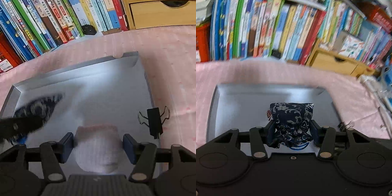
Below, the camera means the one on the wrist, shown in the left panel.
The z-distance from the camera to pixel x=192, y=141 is 15.4 centimeters.
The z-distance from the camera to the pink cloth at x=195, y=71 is 21.0 centimeters.
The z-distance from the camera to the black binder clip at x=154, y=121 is 15.5 centimeters.
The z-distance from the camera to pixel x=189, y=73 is 21.3 centimeters.
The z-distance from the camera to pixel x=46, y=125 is 24.2 centimeters.
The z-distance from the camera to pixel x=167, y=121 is 18.3 centimeters.
